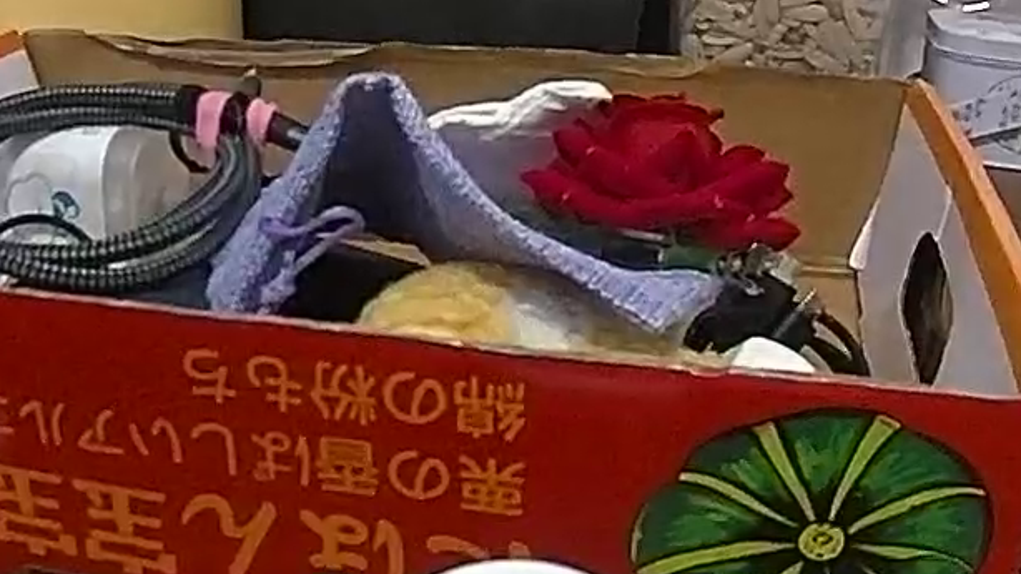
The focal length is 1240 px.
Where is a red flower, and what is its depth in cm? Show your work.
Location: (637, 163)
Edges: (554, 144), (791, 191)
Apparent span = sqrt((791 - 554)^2 + (191 - 144)^2) = 242 px
Real span: about 5.2 cm
Distance from the camera = focal length * real span / apparent span = 1240 * 5.2 / 242 = 26.6 cm
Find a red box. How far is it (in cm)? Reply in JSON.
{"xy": [193, 456], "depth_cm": 21.2}
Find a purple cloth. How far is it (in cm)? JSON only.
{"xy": [368, 155], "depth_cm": 24.6}
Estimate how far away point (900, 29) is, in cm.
59.2
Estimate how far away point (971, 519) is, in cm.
18.8
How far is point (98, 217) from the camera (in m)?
0.322
